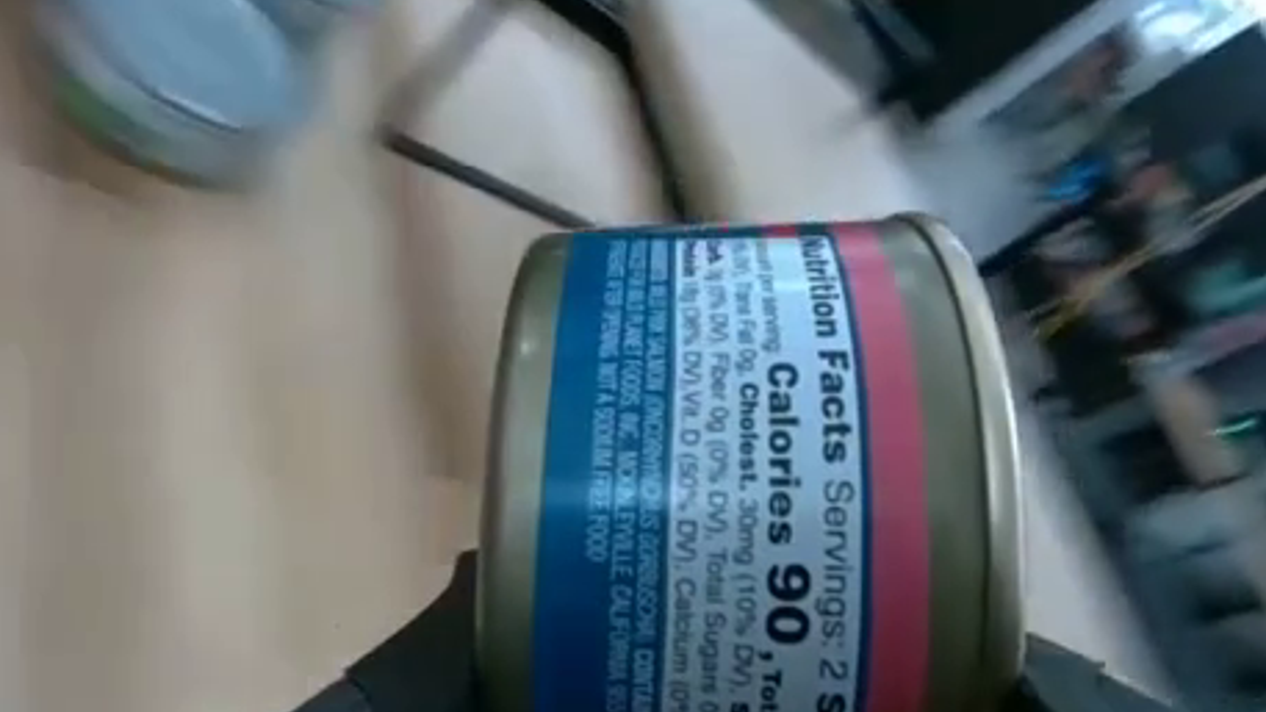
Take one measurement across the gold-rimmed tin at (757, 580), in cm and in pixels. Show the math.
Actual span ≈ 4.6 cm
Edges: (486, 580), (1018, 580)
Span in the image = 1018 - 486 = 532 px
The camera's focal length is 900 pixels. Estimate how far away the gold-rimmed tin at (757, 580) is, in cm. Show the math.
Depth = focal length · actual span / span in the image = 900 · 4.6 / 532 = 7.8 cm
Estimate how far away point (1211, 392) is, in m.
3.096
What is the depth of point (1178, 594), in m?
3.089
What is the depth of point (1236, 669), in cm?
297.3
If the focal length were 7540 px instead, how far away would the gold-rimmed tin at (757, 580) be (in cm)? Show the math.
Depth = focal length · actual span / span in the image = 7540 · 4.6 / 532 = 65.2 cm
